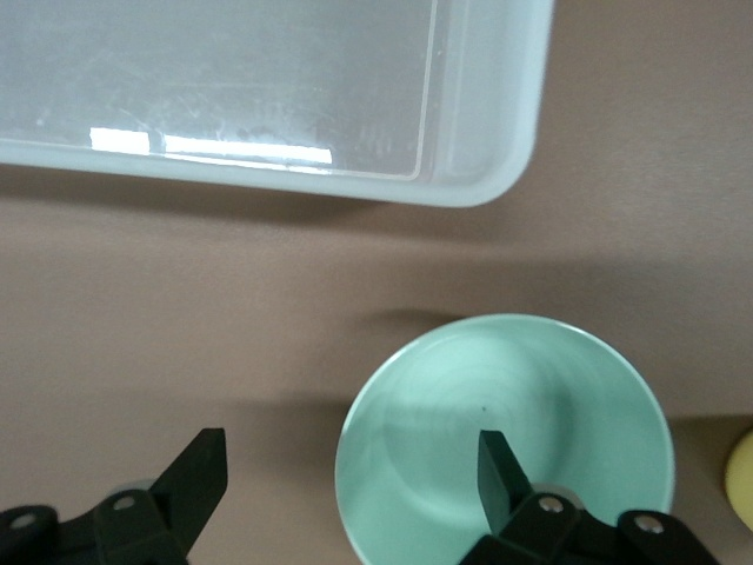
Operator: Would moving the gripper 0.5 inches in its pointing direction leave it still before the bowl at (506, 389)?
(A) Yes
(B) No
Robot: A
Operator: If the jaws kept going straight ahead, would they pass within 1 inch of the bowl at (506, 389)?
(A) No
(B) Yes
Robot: A
